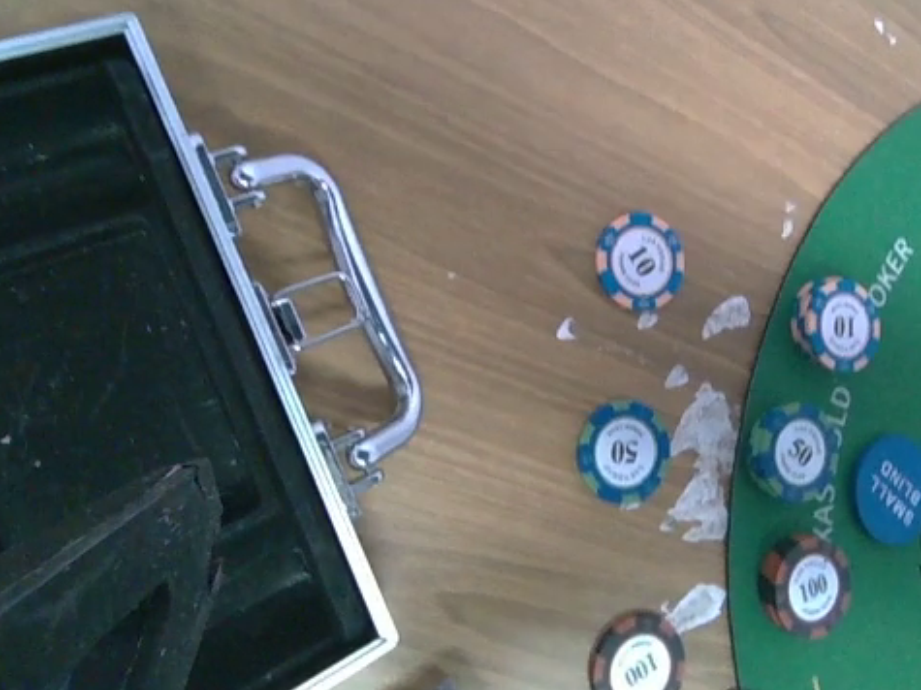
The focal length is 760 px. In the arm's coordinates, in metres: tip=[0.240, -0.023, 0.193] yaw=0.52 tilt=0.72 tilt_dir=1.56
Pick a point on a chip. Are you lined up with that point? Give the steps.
Chip: pixel (638, 650)
Spot straight below the gripper: (351, 415)
Gap right in the picture ≈ 0.109 m
Gap up in the picture ≈ -0.092 m
Picture right, in the arm's axes = (cos(yaw), sin(yaw)) = (cos(0.52), sin(0.52)) = (0.868, 0.497)
Picture up, in the arm's axes = (-sin(yaw), cos(yaw)) = (-0.497, 0.868)
Move = gap right * picture right + gap up * picture up = 0.109 * (0.868, 0.497) + (-0.092) * (-0.497, 0.868) = (0.140, -0.026) m
Target = tip + move = (0.240, -0.023) + (0.140, -0.026) = (0.380, -0.049) m
Length of the move = sqrt(0.140^2 + (-0.026)^2) = 0.142 m
Lined up (within 0.02 m)? 0.142 >= 0.02, so no
